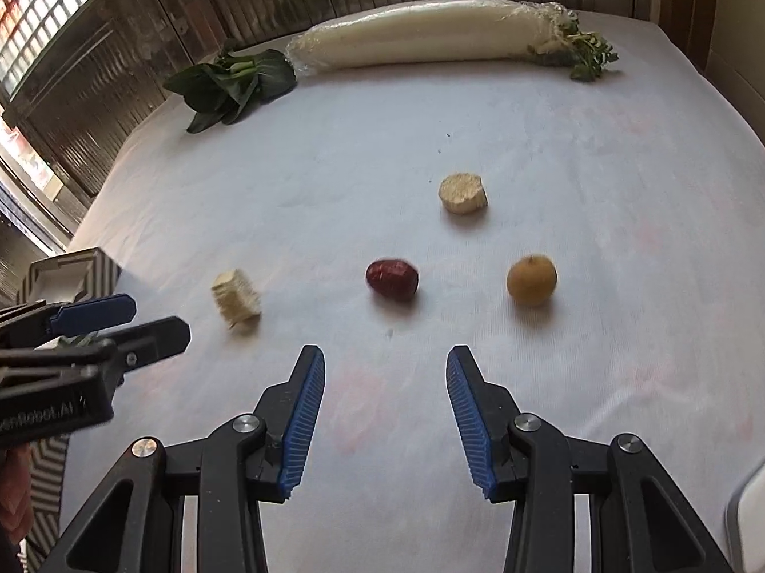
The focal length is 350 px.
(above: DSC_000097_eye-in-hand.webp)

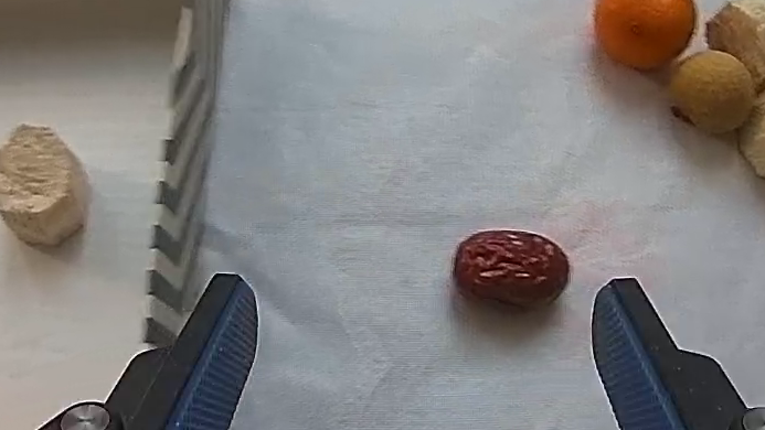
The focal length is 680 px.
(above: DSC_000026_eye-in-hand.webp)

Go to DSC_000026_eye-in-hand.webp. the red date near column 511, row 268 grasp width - 2 centimeters
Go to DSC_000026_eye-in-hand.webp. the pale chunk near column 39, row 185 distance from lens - 16 centimeters
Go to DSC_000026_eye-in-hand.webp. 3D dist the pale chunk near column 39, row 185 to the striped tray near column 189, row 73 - 5 centimeters
